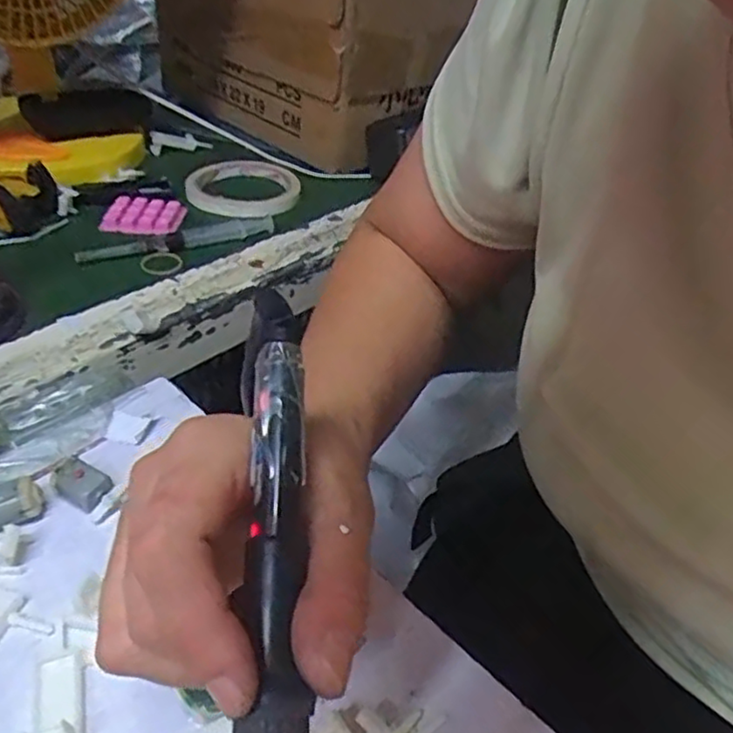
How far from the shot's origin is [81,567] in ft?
1.00

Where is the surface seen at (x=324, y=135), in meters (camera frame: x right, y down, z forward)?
(-0.039, -0.214, 0.629)

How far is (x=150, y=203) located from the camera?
0.57 metres

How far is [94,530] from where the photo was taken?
32.7 centimetres

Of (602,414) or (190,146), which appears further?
(190,146)

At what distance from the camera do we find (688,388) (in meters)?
0.24

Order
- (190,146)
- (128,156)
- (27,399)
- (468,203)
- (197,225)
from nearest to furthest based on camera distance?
(468,203), (27,399), (197,225), (128,156), (190,146)

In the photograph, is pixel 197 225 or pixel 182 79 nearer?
pixel 197 225

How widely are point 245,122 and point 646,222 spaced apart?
54.1 cm

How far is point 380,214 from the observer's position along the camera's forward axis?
0.42 metres

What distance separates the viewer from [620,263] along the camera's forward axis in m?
0.24

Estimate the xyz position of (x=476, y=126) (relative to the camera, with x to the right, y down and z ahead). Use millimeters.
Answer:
(49, -106, 300)

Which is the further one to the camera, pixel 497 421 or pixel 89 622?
pixel 497 421

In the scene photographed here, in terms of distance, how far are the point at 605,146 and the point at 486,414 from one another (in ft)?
1.74

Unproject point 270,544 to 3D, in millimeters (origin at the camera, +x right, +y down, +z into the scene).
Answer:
(-27, 49, 188)

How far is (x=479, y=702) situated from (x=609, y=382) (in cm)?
14.2

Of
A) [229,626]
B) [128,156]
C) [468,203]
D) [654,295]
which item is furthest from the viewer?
[128,156]

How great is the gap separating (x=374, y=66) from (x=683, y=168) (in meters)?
0.43

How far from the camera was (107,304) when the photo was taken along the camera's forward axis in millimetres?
442

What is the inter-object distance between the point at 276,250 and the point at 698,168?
1.137 ft

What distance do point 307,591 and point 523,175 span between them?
0.662 feet

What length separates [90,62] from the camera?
2.420 ft

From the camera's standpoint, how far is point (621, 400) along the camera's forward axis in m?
0.26
